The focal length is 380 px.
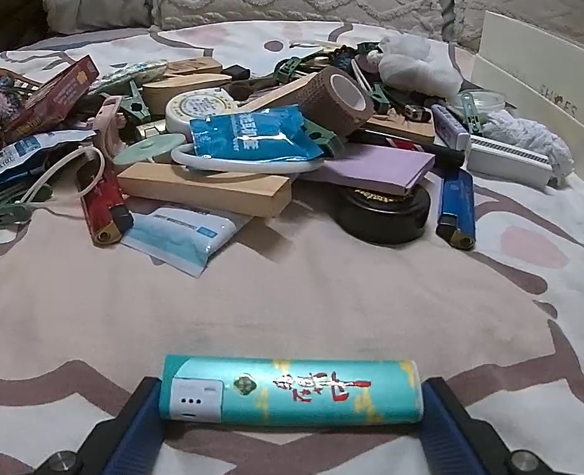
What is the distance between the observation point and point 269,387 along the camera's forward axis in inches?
3.92

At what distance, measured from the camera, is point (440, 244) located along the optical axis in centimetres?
17.8

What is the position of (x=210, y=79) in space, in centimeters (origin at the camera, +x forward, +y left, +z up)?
(30.0, 6.8, 13.5)

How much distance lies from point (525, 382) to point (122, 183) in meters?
0.206

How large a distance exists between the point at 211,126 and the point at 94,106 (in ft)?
0.393

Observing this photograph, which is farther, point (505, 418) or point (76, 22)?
point (76, 22)

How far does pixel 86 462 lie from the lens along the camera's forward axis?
0.064 meters

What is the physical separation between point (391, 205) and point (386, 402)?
102 mm

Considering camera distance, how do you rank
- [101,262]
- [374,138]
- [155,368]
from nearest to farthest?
[155,368] → [101,262] → [374,138]

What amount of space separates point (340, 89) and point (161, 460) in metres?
0.207

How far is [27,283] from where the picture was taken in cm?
13.7

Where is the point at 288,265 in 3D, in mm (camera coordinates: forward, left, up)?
(158, 1, -12)

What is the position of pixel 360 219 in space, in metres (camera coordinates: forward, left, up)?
(0.178, -0.032, 0.009)

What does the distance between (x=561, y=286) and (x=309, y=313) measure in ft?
0.411

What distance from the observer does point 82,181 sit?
0.202 metres

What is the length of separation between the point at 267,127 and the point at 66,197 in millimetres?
121

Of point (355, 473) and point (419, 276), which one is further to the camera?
point (419, 276)

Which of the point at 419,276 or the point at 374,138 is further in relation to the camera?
the point at 374,138

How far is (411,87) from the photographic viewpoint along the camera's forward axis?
0.301 metres

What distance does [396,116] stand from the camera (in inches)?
10.89

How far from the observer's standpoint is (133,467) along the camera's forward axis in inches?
2.90

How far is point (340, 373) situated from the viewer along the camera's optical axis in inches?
4.07

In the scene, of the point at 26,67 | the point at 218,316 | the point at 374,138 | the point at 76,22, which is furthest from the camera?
the point at 76,22
